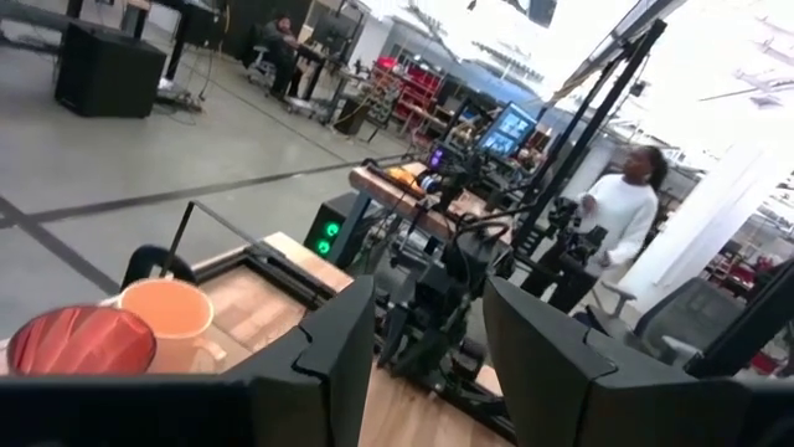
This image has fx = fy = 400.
The remaining forward travel before the fingers are even with the red cup at (75, 342) is 7 in.
The lateral move that lines the hand up with the mug at (168, 316) is 10 in left.
Projected onto the approach axis, the distance from the fingertips to the mug at (168, 316) comes to 10 in.
The lateral correction needed for the red cup at (75, 342) is to the left.
